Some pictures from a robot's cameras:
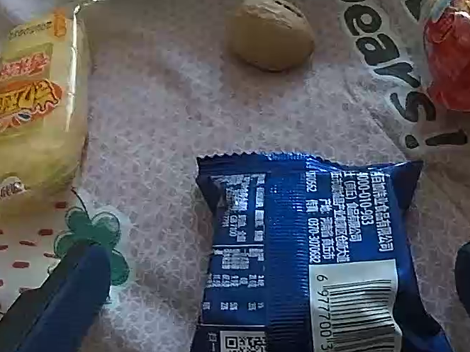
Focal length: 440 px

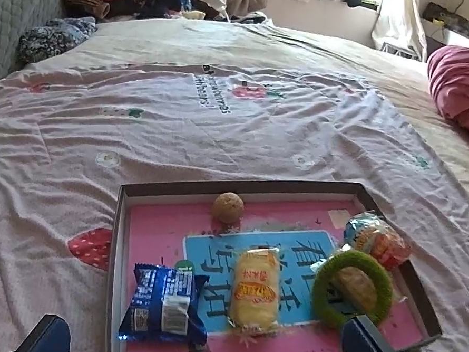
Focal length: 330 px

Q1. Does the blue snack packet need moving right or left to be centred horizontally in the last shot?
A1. right

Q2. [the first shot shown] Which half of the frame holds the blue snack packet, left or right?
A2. right

